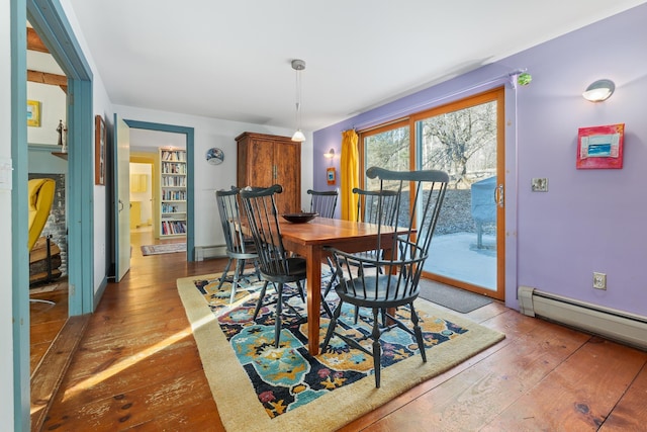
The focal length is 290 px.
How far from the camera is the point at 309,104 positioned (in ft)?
13.1

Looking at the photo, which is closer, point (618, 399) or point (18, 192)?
point (18, 192)

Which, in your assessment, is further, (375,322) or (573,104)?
(573,104)

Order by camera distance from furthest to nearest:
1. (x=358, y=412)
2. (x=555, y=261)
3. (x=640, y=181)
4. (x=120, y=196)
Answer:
1. (x=120, y=196)
2. (x=555, y=261)
3. (x=640, y=181)
4. (x=358, y=412)

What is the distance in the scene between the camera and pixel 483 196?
2912 millimetres

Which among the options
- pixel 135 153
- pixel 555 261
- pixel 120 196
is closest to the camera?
pixel 555 261

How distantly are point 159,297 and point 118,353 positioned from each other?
1.06 m

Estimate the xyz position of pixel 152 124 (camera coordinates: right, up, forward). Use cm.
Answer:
(-251, 134, 423)

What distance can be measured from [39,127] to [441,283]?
15.7 ft

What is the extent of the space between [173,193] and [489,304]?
7.02m

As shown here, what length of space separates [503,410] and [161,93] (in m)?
4.34

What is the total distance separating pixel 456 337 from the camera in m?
2.01

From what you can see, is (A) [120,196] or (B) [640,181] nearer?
(B) [640,181]

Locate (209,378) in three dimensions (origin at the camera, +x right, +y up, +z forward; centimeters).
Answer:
(-61, -87, 154)

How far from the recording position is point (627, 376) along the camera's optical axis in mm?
1594

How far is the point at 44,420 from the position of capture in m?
1.25

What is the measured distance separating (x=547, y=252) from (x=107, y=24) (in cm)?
383

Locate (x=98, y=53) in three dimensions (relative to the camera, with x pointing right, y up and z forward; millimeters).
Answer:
(-2004, 1450, 2570)

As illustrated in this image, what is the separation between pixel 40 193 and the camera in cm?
248

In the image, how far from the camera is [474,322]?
7.44 ft

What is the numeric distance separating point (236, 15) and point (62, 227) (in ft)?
10.4

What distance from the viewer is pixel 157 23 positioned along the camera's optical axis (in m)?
2.13

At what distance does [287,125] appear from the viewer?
5.19 metres
